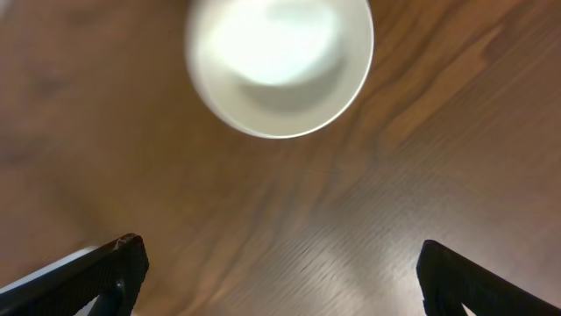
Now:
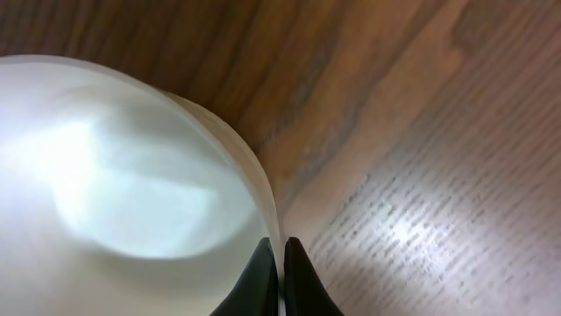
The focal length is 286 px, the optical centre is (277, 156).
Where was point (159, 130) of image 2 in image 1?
[329, 74]
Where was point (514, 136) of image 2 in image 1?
[510, 109]
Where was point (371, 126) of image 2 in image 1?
[436, 91]
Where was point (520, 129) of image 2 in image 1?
[513, 105]
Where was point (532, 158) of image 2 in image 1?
[518, 122]
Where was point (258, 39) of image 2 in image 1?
[390, 39]
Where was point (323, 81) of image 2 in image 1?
[417, 64]
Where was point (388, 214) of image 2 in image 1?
[436, 142]
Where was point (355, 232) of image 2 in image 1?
[416, 150]
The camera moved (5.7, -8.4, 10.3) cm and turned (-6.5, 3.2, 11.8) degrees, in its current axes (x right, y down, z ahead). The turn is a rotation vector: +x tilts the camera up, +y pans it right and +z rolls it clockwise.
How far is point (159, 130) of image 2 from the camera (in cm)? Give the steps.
Same point in image 1: (329, 74)
Lens distortion: small
With the camera's turn undone = (329, 74) rotated by (6.5, -3.2, -11.8) degrees = (293, 31)
Shift in x = 293 − 159 = 134 px
Pixels from centre = 293 − 277 = 16 px
Depth = (focal length × move right − pixels from centre × move ahead) / shift = (286 × 5.7 − 16 × 10.3) / 134 = (1630.2 − 164.8) / 134 = 1465.4 / 134 = 10.9 cm
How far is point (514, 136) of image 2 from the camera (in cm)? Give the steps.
Same point in image 1: (510, 109)
Lens distortion: small
With the camera's turn undone = (510, 109) rotated by (6.5, -3.2, -11.8) degrees = (475, 33)
Shift in y = 33 − 136 = -103 px
Pixels from centre = 33 − 156 = -123 px
Depth = (focal length × move down − pixels from centre × move ahead) / shift = (286 × (-8.4) − (-123) × 10.3) / (-103) = (-2402.4 − (-1266.9)) / (-103) = -1135.5 / (-103) = 11.0 cm
